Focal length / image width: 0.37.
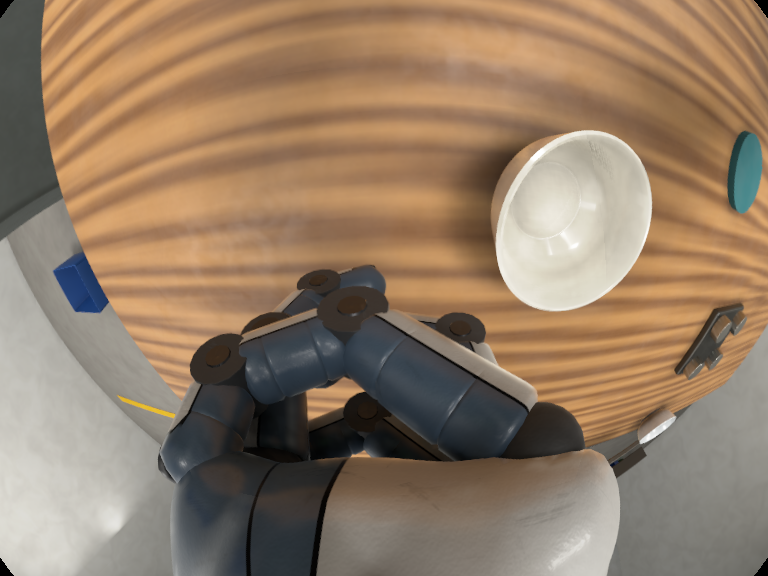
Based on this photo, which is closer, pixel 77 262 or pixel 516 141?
pixel 516 141

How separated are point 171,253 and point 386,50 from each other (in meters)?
0.25

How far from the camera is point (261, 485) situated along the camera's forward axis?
3.1 cm

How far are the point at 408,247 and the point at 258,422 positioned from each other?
6.80 inches

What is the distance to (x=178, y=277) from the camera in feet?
0.77

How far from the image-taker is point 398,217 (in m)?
0.20

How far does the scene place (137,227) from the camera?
0.20 metres

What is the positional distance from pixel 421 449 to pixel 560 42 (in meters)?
0.24

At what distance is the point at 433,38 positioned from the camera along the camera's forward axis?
12.5 centimetres

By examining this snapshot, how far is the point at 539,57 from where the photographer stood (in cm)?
12.3

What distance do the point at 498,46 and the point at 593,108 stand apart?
85 millimetres

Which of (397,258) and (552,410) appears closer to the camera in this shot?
(552,410)

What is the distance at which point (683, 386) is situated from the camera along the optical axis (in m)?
0.38

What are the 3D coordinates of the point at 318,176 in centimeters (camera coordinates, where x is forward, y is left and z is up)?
(18.3, 4.5, 7.7)

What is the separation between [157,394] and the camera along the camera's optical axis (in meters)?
1.98

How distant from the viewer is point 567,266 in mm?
187

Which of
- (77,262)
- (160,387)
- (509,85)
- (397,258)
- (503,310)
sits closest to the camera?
(509,85)

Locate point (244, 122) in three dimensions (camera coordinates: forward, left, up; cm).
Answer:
(15.7, 9.7, 11.6)

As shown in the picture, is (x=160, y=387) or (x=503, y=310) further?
(x=160, y=387)

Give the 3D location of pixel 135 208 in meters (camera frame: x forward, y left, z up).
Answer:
(0.190, 0.239, 0.076)

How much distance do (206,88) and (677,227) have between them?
1.473 feet

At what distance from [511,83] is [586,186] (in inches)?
3.64

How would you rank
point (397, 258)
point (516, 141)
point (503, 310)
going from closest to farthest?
point (516, 141) → point (397, 258) → point (503, 310)
